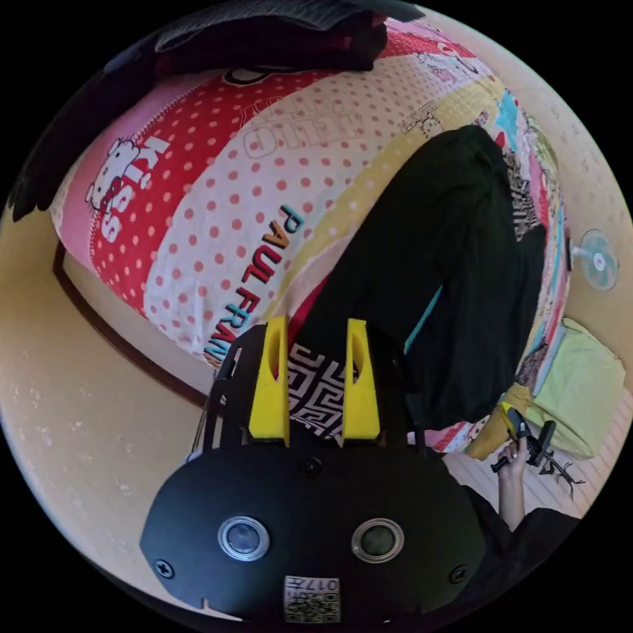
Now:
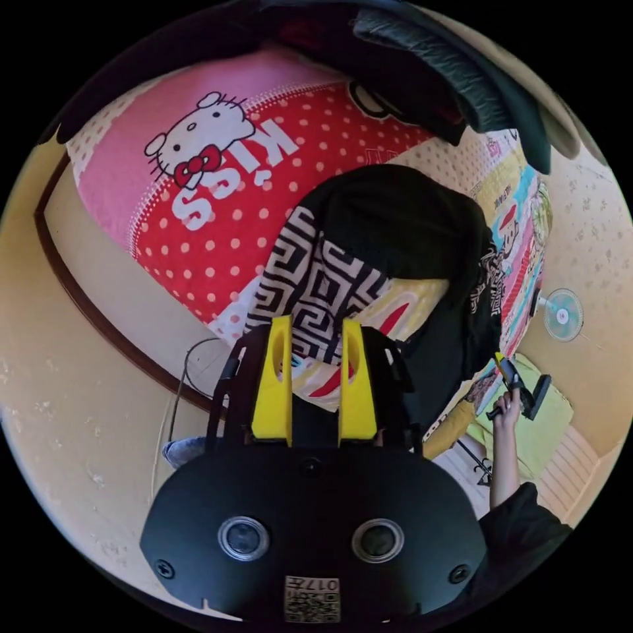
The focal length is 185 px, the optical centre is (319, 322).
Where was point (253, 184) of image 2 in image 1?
[140, 189]
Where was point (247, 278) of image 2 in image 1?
[147, 266]
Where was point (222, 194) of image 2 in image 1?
[123, 207]
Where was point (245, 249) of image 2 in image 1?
[142, 241]
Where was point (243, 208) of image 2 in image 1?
[136, 210]
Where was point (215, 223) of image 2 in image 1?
[122, 231]
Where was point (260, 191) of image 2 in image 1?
[145, 191]
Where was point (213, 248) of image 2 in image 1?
[124, 250]
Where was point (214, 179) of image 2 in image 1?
[118, 199]
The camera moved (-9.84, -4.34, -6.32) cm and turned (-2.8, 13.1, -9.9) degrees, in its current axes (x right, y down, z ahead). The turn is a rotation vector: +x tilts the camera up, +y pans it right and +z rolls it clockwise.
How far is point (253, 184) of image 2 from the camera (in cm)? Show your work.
Match in image 1: (140, 189)
Lens distortion: too large to triangulate
Depth ~ 10.8 cm
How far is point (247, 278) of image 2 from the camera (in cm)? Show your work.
Match in image 1: (147, 266)
Lens distortion: too large to triangulate
Depth ~ 13.6 cm
